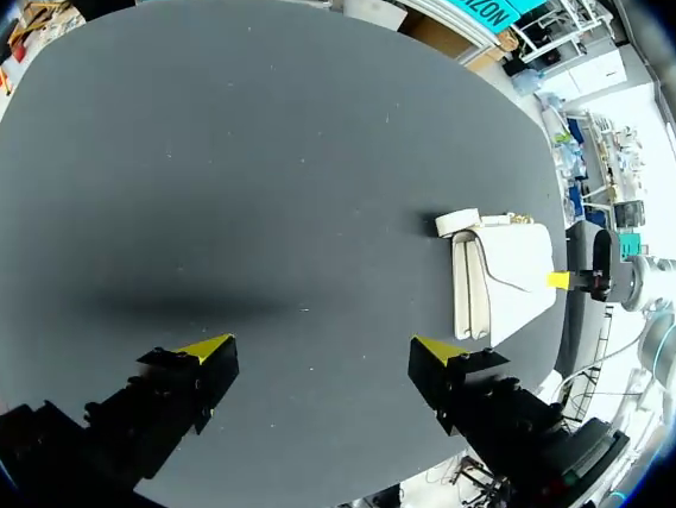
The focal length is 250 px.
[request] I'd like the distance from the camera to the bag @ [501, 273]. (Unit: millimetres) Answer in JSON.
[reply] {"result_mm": 237}
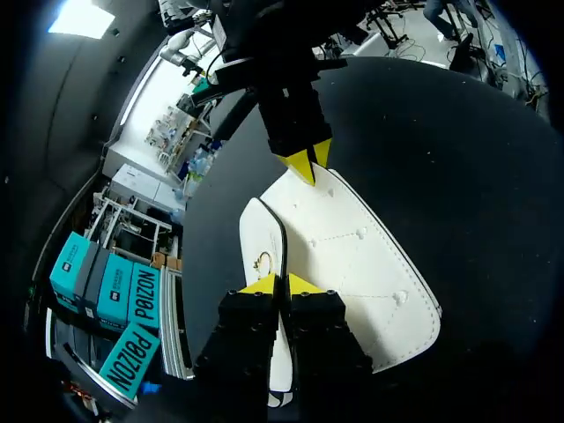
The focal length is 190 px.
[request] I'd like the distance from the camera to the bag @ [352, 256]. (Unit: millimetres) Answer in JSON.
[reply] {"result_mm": 116}
